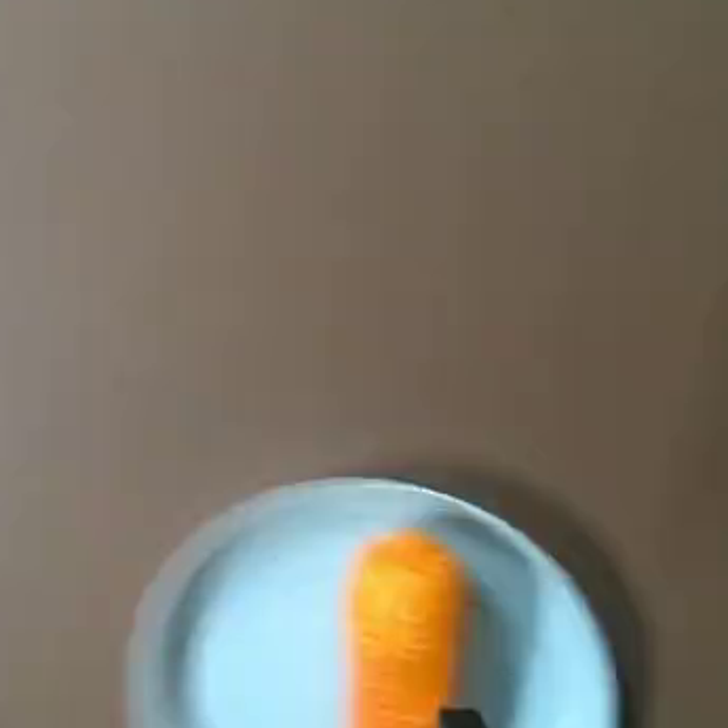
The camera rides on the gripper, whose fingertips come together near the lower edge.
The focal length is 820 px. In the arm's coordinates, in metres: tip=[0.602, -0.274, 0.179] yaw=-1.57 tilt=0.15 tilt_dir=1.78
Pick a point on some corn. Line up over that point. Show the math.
Corn: pixel (397, 684)
Where the gripper would land: (289, 505)
Gap right in the image ≈ 0.042 m
Gap up in the image ≈ -0.057 m
Image right, in the arm's axes = (cos(yaw), sin(yaw)) = (cos(-1.57), sin(-1.57)) = (0.001, -1.000)
Image up, in the arm's axes = (-sin(yaw), cos(yaw)) = (1.000, 0.001)
Move = gap right × image right + gap up × image up = 0.042 × (0.001, -1.000) + (-0.057) × (1.000, 0.001) = (-0.057, -0.042) m
New position = tip + move = (0.602, -0.274) + (-0.057, -0.042) = (0.545, -0.316) m
Distance to move = √((-0.057)² + (-0.042)²) = 0.071 m
Lined up before the move (within 0.02 m)? 0.071 ≥ 0.02, so no
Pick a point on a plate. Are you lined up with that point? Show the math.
Plate: pixel (224, 680)
Where the gripper would land: (289, 505)
Gap right in the image ≈ -0.028 m
Gap up in the image ≈ -0.078 m
Image right, in the arm's axes = (cos(yaw), sin(yaw)) = (cos(-1.57), sin(-1.57)) = (0.001, -1.000)
Image up, in the arm's axes = (-sin(yaw), cos(yaw)) = (1.000, 0.001)
Move = gap right × image right + gap up × image up = -0.028 × (0.001, -1.000) + (-0.078) × (1.000, 0.001) = (-0.078, 0.028) m
New position = tip + move = (0.602, -0.274) + (-0.078, 0.028) = (0.524, -0.246) m
Distance to move = √((-0.078)² + 0.028²) = 0.083 m
Lined up (within 0.02 m)? 0.083 ≥ 0.02, so no
